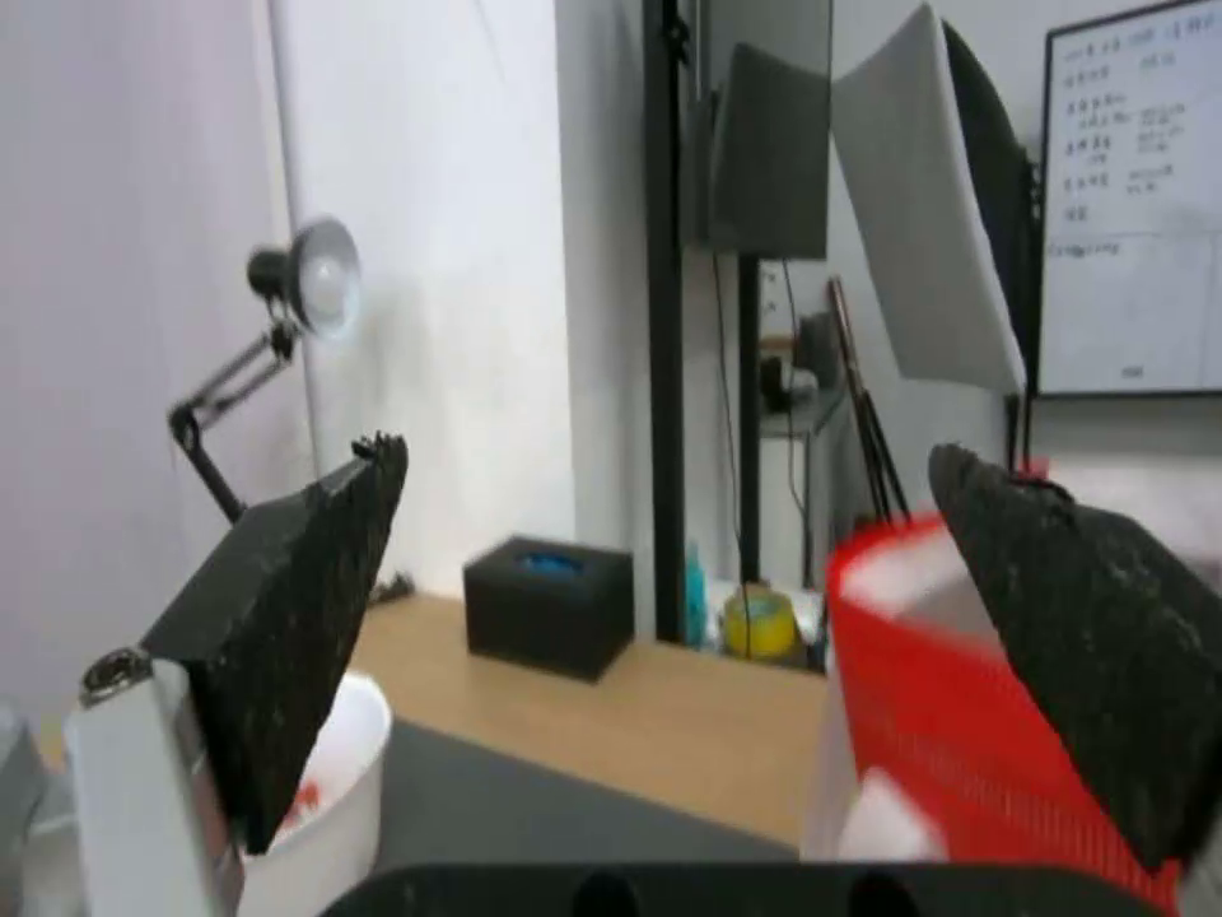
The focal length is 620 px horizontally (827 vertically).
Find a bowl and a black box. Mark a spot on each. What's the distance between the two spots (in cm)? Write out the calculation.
Bowl: pixel (325, 848), depth ≈ 45.7 cm
Black box: pixel (549, 606), depth ≈ 78.0 cm
Gap in the image plane ≈ 15.4 cm
Depth gap = 78.0 − 45.7 = 32.3 cm
Distance = √(gap in the image plane² + depth gap²) = √(15.4² + 32.3²) = 35.8 cm
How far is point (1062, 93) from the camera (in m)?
2.13
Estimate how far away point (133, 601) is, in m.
1.13
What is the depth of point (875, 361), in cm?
273.3
